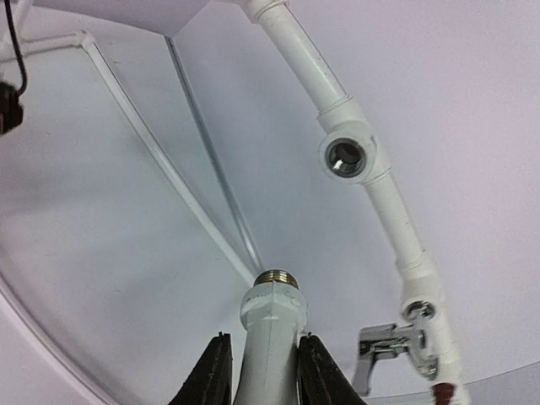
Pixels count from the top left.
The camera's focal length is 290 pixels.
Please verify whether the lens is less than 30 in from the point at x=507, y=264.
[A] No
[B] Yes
B
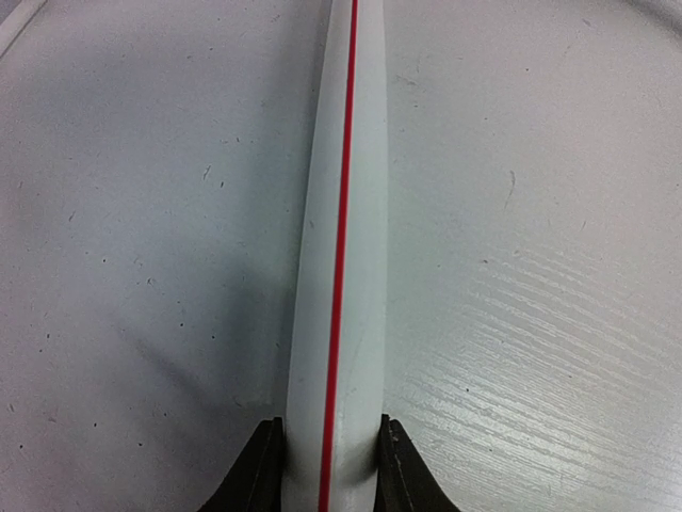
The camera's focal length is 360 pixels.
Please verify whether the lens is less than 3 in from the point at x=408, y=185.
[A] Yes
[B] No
B
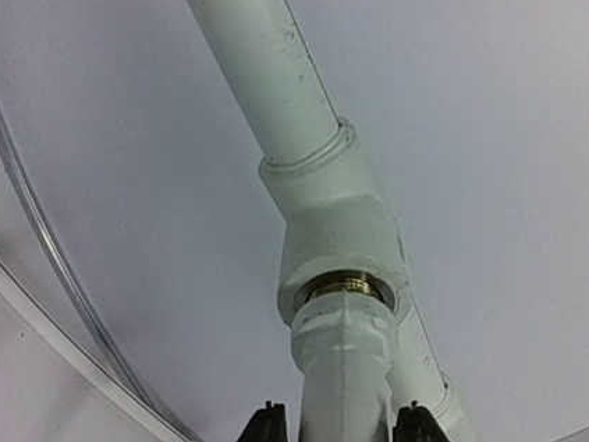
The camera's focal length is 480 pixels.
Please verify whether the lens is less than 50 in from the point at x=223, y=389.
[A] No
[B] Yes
B
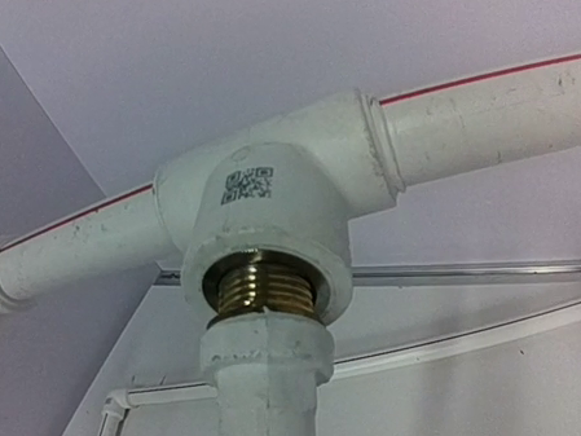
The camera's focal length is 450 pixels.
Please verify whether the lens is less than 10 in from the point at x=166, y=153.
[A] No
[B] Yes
A
